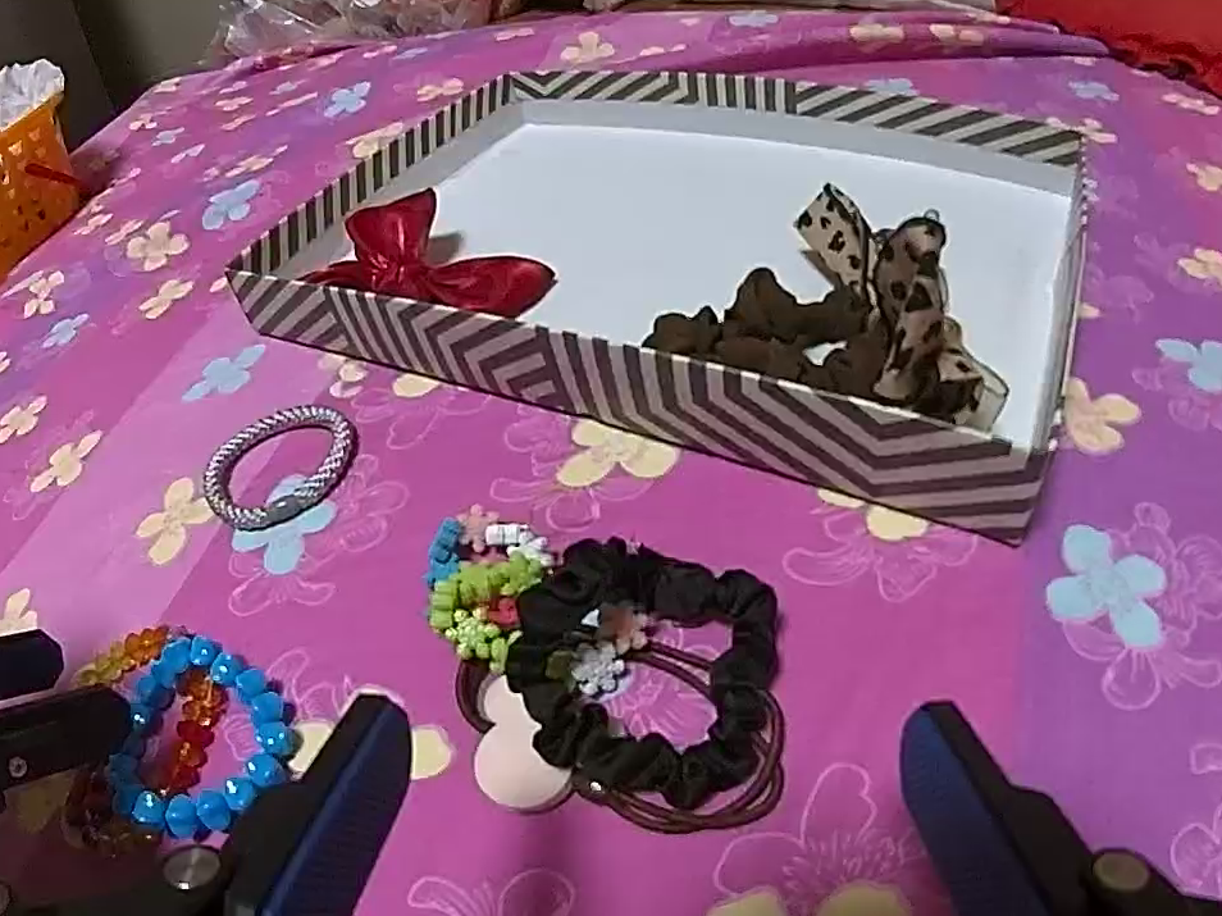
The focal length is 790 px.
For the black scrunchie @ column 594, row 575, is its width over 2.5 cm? yes
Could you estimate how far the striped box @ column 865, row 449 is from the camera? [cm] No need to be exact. 20 cm or so.
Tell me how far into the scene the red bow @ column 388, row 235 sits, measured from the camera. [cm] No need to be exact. Approximately 32 cm.
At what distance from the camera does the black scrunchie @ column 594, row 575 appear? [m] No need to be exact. 0.17 m or so.
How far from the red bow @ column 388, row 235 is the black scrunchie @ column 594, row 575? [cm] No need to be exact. approx 22 cm
